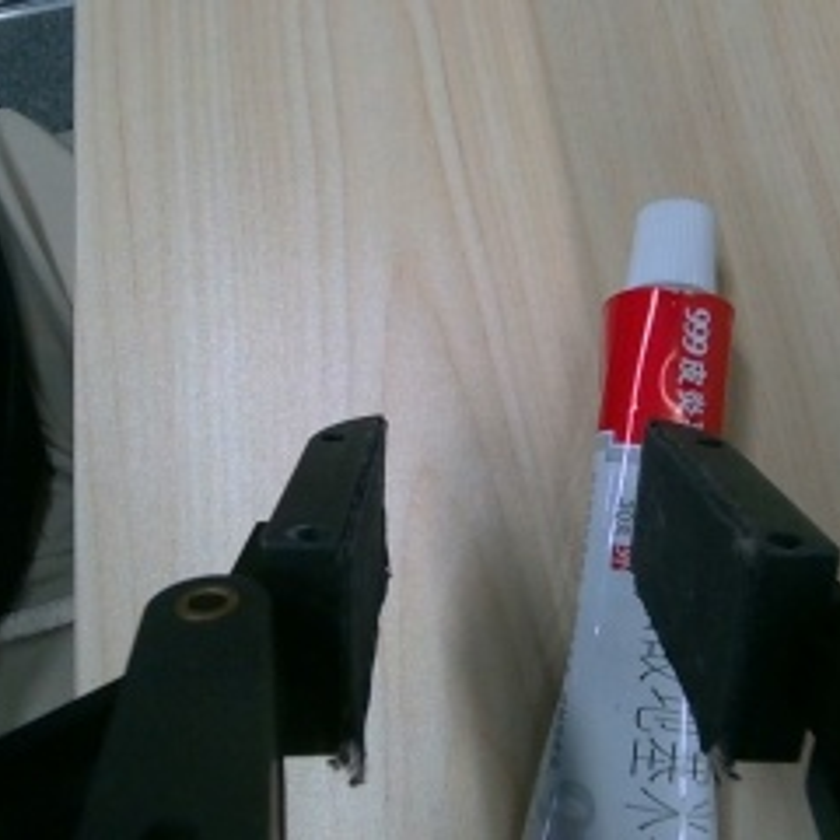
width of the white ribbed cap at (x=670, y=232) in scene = 0.013 metres
